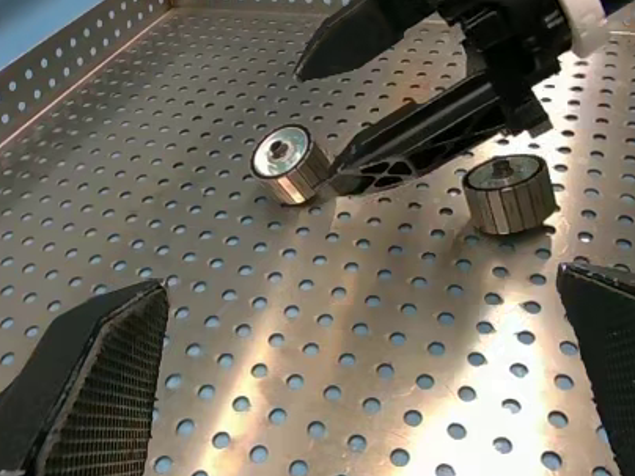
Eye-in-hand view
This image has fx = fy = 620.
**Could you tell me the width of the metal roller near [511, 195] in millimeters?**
About 35 mm across.

